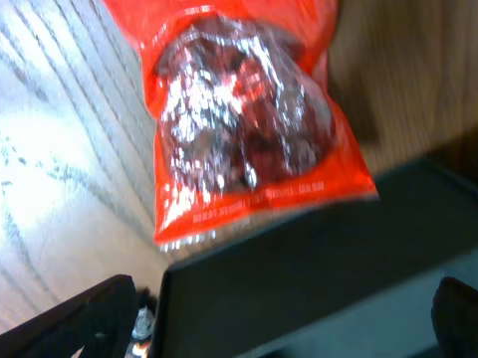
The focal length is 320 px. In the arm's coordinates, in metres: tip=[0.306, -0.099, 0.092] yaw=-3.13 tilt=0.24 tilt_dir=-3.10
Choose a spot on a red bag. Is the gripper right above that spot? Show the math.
Red bag: pixel (256, 149)
Spot straight below the gripper: (248, 198)
Error right in the image ≈ 0.005 m
Error up in the image ≈ 0.021 m
Image right, in the arm's axes = (cos(yaw), sin(yaw)) = (cos(-3.13), sin(-3.13)) = (-1.000, -0.012)
Image up, in the arm's axes = (-sin(yaw), cos(yaw)) = (0.012, -1.000)
Move = error right × image right + error up × image up = 0.005 × (-1.000, -0.012) + 0.021 × (0.012, -1.000) = (-0.005, -0.021) m
New position = tip + move = (0.306, -0.099) + (-0.005, -0.021) = (0.301, -0.120) m
Distance to move = √((-0.005)² + (-0.021)²) = 0.022 m
Lined up (within 0.02 m)? 0.022 ≥ 0.02, so no
